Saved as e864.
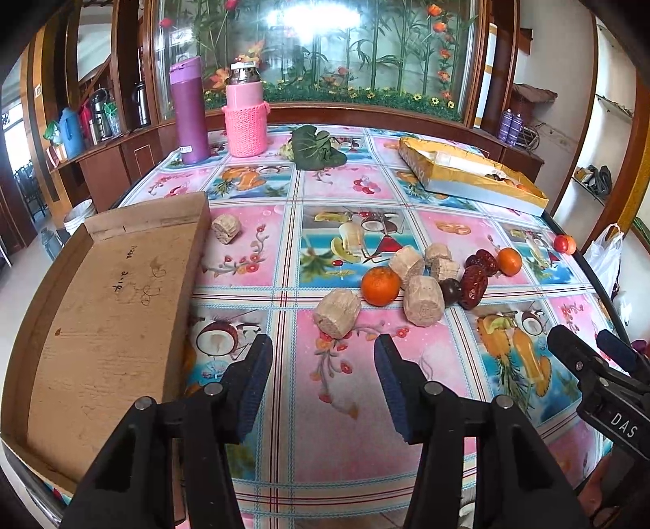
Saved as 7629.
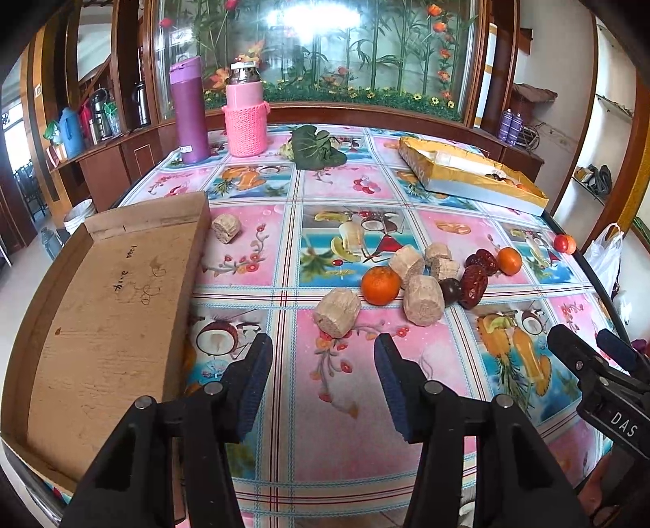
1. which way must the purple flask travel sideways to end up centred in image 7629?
right
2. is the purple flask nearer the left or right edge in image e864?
left
